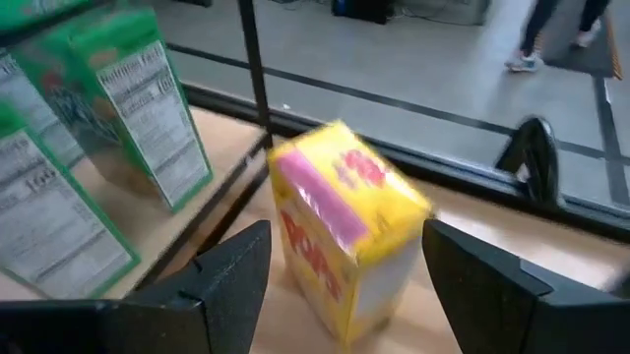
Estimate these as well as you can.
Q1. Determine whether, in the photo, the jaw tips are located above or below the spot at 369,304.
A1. The jaw tips appear above the spot at 369,304 in the photo.

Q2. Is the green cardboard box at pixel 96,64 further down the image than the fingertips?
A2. No.

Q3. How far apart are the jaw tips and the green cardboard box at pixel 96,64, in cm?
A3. The green cardboard box at pixel 96,64 is 13.0 centimetres away.

